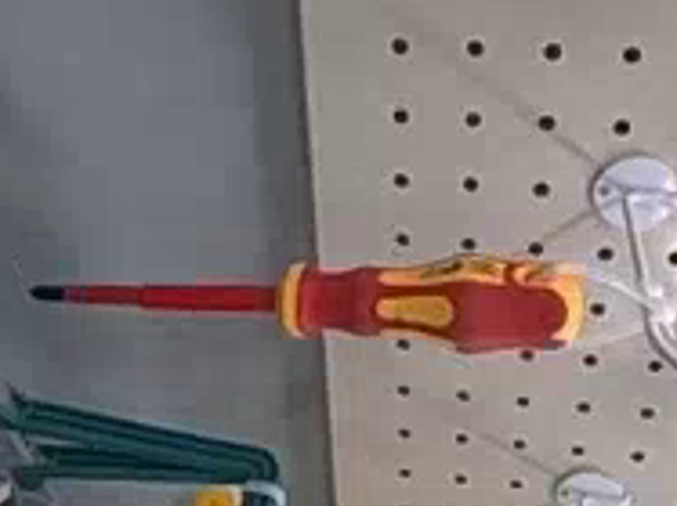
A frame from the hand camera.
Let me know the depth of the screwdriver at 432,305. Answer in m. 0.253
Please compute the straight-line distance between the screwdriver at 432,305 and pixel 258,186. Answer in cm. 15.5
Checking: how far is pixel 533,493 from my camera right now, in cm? 41.2
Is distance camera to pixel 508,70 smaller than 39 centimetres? yes
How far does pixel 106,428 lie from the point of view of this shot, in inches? 12.9
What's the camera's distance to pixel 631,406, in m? 0.367
